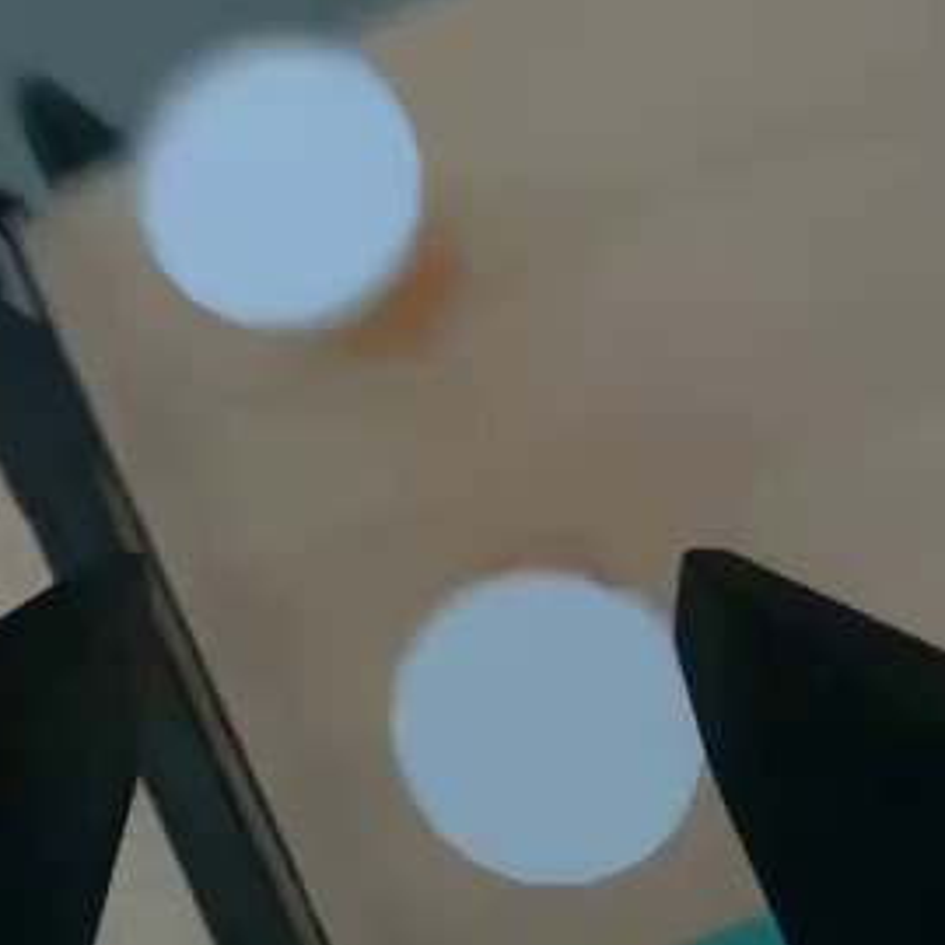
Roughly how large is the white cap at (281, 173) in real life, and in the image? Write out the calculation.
True span ≈ 4.6 cm
Edge pixels: (281, 40), (281, 330)
Apparent span = 330 - 40 = 290 px
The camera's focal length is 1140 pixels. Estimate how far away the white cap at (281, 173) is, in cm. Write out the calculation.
Distance from the camera = focal length × true span / apparent span = 1140 × 4.6 / 290 = 18.1 cm
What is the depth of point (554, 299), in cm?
23.2
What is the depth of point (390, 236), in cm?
17.4
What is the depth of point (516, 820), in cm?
16.4
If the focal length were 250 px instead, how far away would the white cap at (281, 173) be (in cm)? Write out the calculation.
Distance from the camera = focal length × true span / apparent span = 250 × 4.6 / 290 = 4.0 cm
